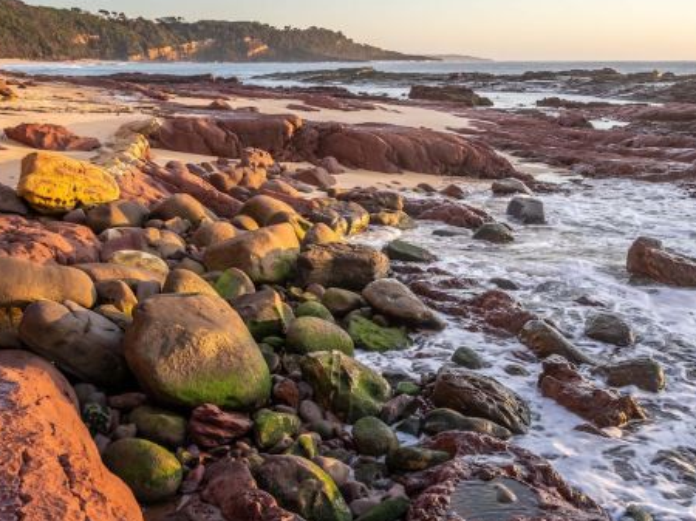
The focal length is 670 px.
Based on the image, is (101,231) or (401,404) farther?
(101,231)

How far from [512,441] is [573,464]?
382mm

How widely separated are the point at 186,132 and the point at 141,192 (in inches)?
235

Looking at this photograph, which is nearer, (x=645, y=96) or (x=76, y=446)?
(x=76, y=446)

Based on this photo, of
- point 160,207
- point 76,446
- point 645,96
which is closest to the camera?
point 76,446

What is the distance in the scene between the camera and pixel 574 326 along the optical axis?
244 inches

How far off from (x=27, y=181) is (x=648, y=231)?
869 cm

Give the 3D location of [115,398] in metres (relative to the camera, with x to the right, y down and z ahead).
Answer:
(-1.29, 0.76, 3.92)

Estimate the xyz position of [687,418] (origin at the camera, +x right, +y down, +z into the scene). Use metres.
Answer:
(2.35, 1.08, 4.62)

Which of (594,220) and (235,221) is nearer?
(235,221)

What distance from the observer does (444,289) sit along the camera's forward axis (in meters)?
7.05

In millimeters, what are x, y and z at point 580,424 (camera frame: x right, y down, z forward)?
(1552, 1082, 4497)

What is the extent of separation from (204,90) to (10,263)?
2905 cm

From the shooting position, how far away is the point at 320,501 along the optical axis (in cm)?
327

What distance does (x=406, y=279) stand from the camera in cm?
735

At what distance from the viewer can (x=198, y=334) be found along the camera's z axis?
4017 millimetres

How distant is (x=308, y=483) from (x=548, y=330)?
119 inches

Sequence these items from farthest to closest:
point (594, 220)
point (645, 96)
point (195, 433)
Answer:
point (645, 96) > point (594, 220) > point (195, 433)

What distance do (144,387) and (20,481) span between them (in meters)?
1.35

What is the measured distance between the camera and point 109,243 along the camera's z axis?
631 cm

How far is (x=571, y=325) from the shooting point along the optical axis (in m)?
6.24

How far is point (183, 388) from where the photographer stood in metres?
3.86

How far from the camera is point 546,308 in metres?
6.67
